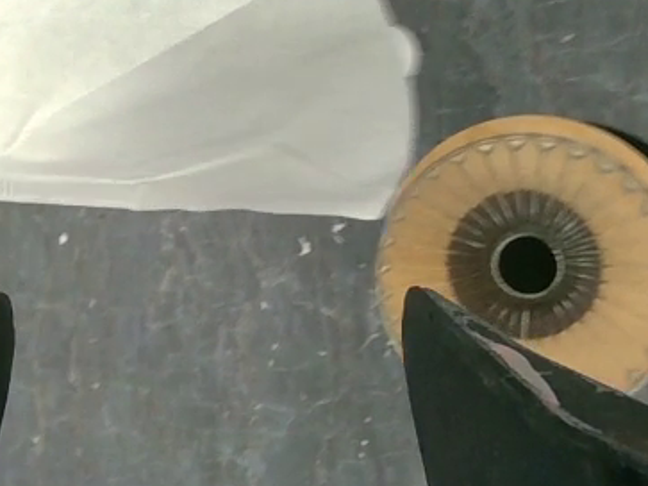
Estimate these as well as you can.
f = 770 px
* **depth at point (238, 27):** 163 mm
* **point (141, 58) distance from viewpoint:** 164 mm
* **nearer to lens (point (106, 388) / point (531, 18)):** point (531, 18)
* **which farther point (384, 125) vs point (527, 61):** point (527, 61)
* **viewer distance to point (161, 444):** 522 mm
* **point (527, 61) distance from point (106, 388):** 352 mm
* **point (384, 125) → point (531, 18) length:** 250 mm
